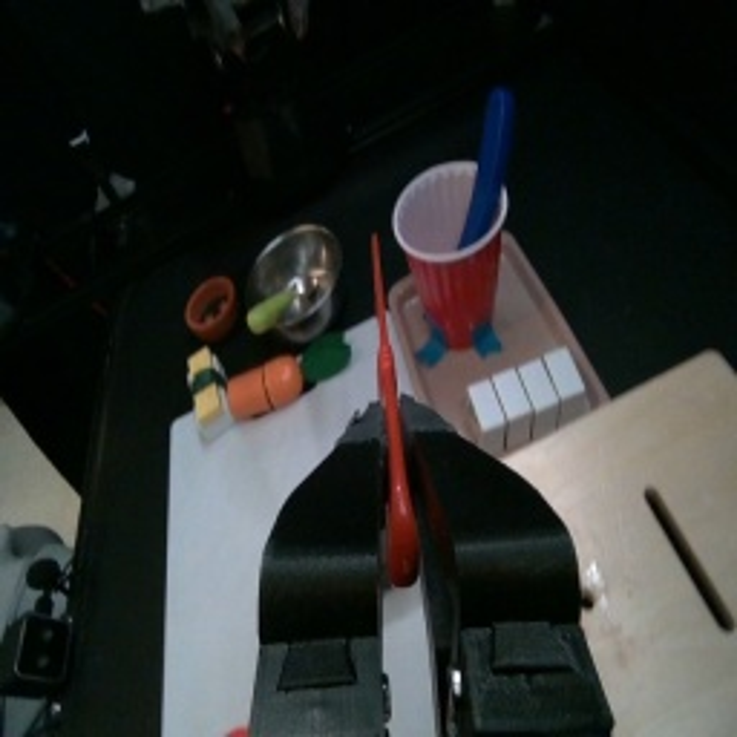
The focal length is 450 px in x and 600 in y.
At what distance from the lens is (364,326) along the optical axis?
0.483 m

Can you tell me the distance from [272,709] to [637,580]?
0.691ft

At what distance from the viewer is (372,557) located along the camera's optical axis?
0.237 ft

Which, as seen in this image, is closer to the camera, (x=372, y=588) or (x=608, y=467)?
(x=372, y=588)

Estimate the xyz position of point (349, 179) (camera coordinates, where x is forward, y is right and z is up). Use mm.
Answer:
(630, -30, 196)

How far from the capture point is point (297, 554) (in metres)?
0.073

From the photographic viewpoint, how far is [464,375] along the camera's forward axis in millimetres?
421

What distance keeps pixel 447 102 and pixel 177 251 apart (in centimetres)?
43.3

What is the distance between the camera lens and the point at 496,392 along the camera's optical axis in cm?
29.3

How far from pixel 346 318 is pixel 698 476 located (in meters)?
0.344

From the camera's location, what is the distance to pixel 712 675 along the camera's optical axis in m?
0.191

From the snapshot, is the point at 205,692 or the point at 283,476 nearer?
the point at 205,692

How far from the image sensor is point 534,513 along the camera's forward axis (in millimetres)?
78

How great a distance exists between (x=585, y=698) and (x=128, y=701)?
0.417 m

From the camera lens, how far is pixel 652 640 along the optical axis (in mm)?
202

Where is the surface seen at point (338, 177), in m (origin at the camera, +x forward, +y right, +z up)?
(0.643, -0.047, 0.203)

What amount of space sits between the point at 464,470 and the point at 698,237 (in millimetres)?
451

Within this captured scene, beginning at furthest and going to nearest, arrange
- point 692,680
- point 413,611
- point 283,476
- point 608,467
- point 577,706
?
point 283,476 > point 413,611 > point 608,467 > point 692,680 > point 577,706

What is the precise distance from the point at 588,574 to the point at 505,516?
0.176 m

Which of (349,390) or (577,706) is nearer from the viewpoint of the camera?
(577,706)

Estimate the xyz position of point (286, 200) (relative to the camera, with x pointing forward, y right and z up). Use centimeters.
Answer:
(64.8, -12.2, 18.0)

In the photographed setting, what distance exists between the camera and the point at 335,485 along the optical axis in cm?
9.2

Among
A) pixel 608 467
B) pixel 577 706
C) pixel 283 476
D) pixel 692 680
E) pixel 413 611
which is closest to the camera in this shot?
pixel 577 706
